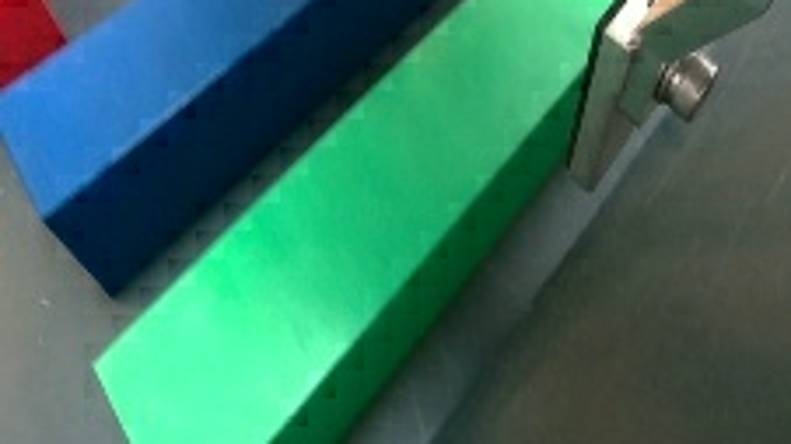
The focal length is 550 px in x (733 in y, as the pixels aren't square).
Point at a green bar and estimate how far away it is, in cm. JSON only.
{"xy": [365, 277], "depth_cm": 12.6}
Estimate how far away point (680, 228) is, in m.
0.135
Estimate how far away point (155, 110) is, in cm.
14.6
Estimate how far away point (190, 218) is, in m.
0.171
